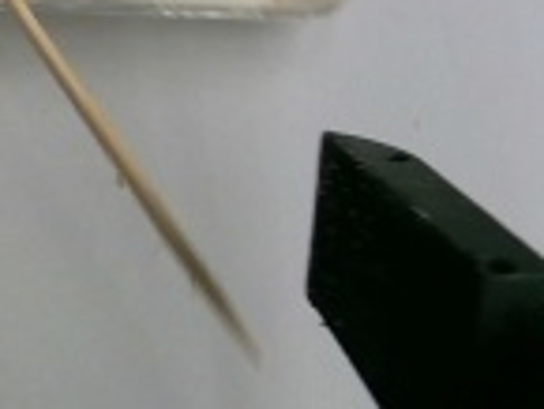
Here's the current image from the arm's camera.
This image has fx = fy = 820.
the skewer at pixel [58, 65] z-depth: 0.15 m
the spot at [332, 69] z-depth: 0.24 m
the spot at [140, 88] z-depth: 0.18 m
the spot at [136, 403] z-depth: 0.17 m
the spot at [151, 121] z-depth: 0.18 m
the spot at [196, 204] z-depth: 0.19 m
